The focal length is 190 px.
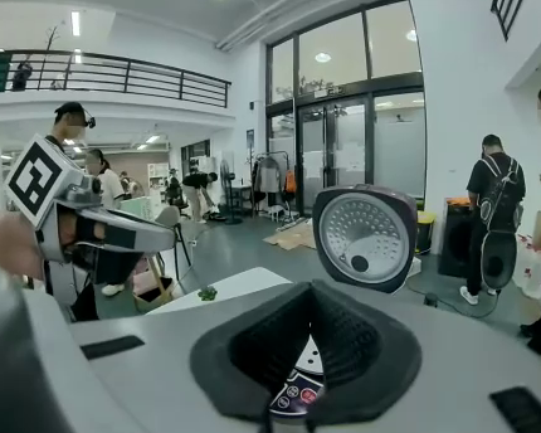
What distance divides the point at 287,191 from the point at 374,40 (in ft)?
11.02

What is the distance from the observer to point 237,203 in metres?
4.50

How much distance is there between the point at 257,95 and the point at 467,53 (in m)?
4.09

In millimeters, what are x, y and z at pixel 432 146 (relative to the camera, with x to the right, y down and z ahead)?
(2221, -926, 1911)

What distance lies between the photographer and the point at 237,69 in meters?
4.11

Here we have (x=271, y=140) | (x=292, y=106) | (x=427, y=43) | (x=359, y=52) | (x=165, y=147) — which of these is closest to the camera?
(x=427, y=43)

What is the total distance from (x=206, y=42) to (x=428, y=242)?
6.07 meters

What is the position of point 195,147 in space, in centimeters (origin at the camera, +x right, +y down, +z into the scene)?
(-233.8, -200.6, 553.9)

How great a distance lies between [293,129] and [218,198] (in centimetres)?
245.9

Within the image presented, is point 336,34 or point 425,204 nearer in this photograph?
point 425,204

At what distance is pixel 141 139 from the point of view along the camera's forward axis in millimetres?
4521

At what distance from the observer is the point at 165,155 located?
17.315 feet

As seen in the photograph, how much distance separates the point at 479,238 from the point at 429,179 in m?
1.43

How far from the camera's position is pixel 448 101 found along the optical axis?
1549 millimetres

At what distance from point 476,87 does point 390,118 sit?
1.41m

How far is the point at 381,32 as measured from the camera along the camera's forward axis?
6.474 feet

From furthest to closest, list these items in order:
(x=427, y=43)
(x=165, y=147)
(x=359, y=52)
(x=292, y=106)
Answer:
(x=165, y=147) → (x=292, y=106) → (x=359, y=52) → (x=427, y=43)

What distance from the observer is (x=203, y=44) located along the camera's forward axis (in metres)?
3.42

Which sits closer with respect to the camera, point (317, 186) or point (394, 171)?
point (394, 171)

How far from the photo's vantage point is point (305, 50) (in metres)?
3.13

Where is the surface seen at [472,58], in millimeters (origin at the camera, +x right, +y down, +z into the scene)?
(2587, -2047, 1064)

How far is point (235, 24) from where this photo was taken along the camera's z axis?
10.489ft

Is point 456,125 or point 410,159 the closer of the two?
point 456,125
